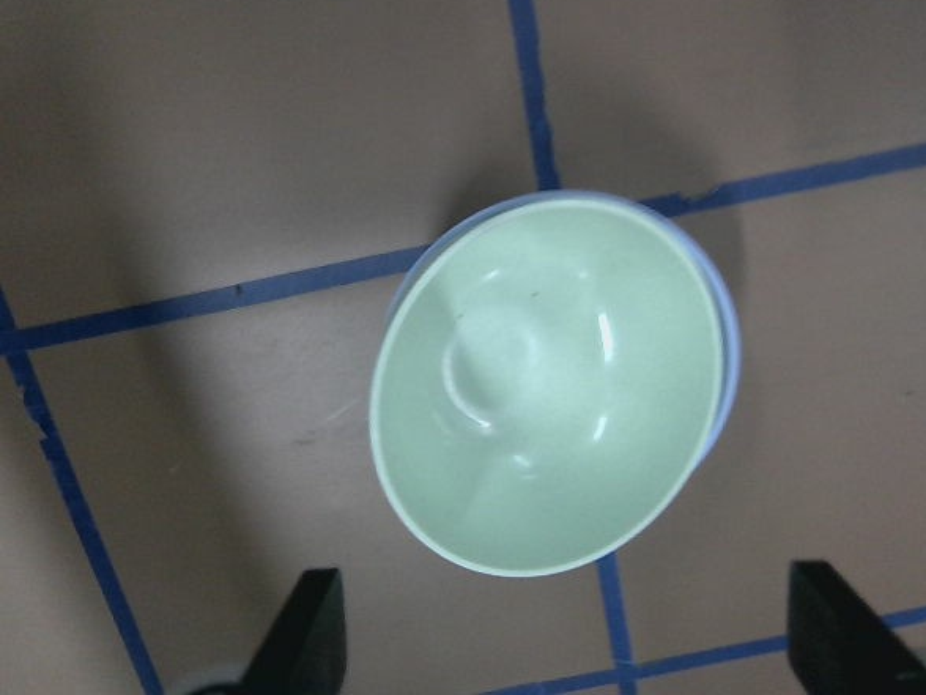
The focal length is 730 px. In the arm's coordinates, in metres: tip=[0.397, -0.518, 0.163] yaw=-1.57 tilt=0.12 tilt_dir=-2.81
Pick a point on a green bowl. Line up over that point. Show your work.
Green bowl: pixel (551, 394)
Where the gripper would land: (520, 370)
Offset right in the picture ≈ 0.014 m
Offset up in the picture ≈ -0.013 m
Picture right, in the arm's axes = (cos(yaw), sin(yaw)) = (cos(-1.57), sin(-1.57)) = (0.001, -1.000)
Picture up, in the arm's axes = (-sin(yaw), cos(yaw)) = (1.000, 0.001)
Move = offset right × picture right + offset up × picture up = 0.014 × (0.001, -1.000) + (-0.013) × (1.000, 0.001) = (-0.013, -0.014) m
Target = tip + move = (0.397, -0.518) + (-0.013, -0.014) = (0.384, -0.532) m
Distance to move = √((-0.013)² + (-0.014)²) = 0.019 m
Lined up already (within 0.02 m)? 0.019 < 0.02, so yes
